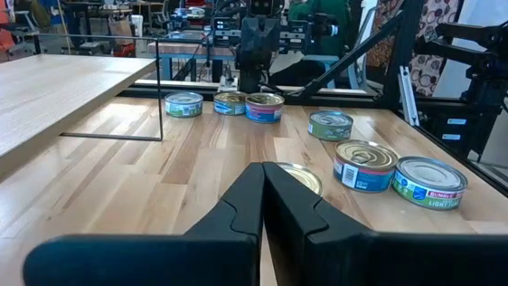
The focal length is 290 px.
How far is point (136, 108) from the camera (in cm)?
68.7
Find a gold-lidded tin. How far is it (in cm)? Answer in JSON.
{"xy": [365, 160], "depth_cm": 40.8}
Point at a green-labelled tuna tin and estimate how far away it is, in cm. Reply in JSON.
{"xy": [429, 183], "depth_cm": 37.6}
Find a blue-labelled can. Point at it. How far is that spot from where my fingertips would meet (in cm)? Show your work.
Where the fingertips would meet: at (265, 177), depth: about 11.0 cm
Blue-labelled can: at (265, 103), depth: about 65.5 cm
Forward = object depth - fingertip depth = 65.5 - 11.0 = 54.5 cm
Right of the fingertips: about 5.1 cm
Down from the fingertips: about -6.8 cm
Distance = sqrt(forward^2 + right^2 + down^2) = sqrt(54.5^2 + 5.1^2 + (-6.8)^2) = 55.2 cm
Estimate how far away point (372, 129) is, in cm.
62.1
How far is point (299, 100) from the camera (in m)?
0.754
